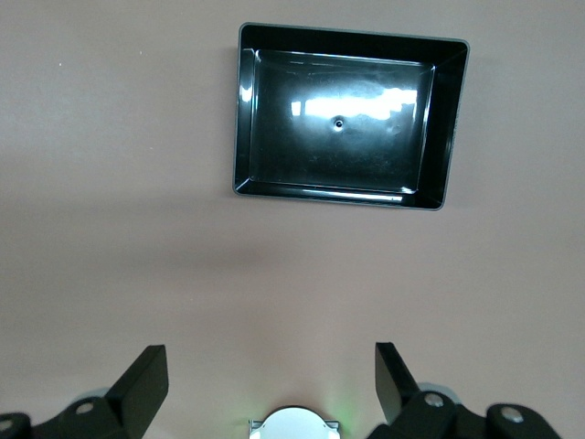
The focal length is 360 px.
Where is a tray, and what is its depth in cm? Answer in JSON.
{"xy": [348, 113], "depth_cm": 60.0}
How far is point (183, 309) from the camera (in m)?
0.688
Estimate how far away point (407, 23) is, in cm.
56.8
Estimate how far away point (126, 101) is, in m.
0.601
